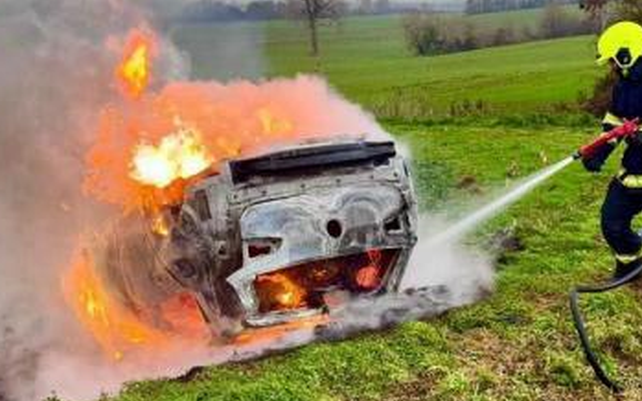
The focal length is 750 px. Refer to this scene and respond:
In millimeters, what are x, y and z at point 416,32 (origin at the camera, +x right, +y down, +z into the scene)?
(5679, -9808, 45747)

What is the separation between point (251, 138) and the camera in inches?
333

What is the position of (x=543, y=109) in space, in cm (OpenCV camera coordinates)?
(796, -319, 2730)

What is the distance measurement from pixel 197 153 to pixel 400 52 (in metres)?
38.7

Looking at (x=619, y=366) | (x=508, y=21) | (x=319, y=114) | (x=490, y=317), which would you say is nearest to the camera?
(x=619, y=366)

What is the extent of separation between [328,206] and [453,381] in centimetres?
192

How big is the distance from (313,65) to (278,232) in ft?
34.4

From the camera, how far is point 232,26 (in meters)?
11.6

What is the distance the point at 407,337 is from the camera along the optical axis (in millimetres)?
6524

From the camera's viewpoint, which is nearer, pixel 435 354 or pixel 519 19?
pixel 435 354

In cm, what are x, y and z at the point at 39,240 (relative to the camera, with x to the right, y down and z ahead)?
(-390, 57, 1049)

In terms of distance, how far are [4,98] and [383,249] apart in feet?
21.4

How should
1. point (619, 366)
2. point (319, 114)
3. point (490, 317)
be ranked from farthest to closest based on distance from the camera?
point (319, 114)
point (490, 317)
point (619, 366)

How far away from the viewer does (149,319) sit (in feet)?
26.3

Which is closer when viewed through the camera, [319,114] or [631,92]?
[631,92]

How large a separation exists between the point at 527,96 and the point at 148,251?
25.4 m

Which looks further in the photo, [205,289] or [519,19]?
[519,19]

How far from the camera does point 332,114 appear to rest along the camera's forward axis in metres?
9.40

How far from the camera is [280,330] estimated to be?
6.93 metres

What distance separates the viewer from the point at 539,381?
18.3 feet

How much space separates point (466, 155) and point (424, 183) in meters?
3.75

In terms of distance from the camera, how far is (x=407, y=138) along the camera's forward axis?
22533 millimetres

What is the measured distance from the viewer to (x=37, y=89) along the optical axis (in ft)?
33.6
